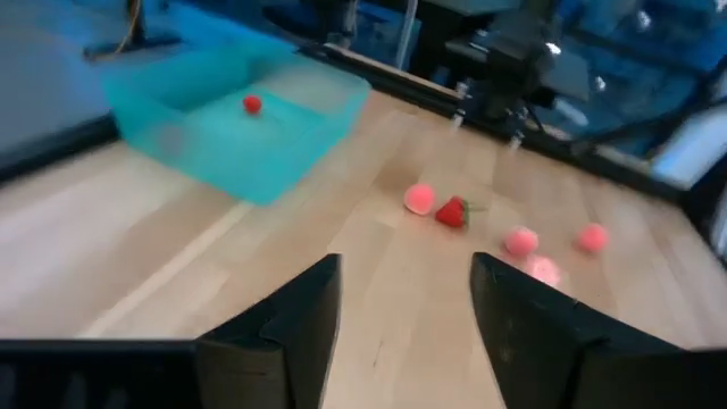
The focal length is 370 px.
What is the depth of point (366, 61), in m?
0.766
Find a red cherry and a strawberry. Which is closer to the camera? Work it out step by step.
Red cherry: pixel (251, 102), depth ≈ 46.3 cm
Strawberry: pixel (452, 214), depth ≈ 39.4 cm
Comparison: 39.4 < 46.3
Closer to the camera: strawberry
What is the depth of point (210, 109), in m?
0.459
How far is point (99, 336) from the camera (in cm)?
21.7
